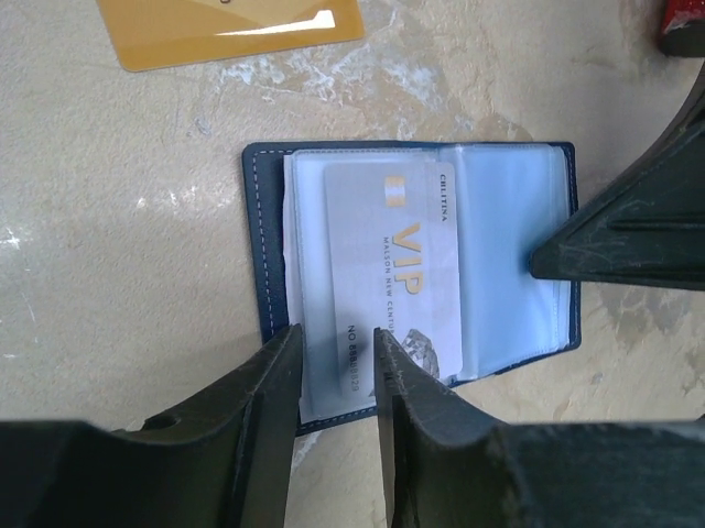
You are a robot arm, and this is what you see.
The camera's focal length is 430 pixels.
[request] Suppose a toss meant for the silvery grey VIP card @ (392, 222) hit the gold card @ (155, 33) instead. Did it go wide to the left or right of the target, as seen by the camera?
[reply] left
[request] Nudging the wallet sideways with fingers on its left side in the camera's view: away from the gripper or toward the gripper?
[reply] away from the gripper
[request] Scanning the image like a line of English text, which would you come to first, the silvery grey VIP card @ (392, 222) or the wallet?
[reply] the silvery grey VIP card
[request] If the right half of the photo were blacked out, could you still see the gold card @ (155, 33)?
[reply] yes
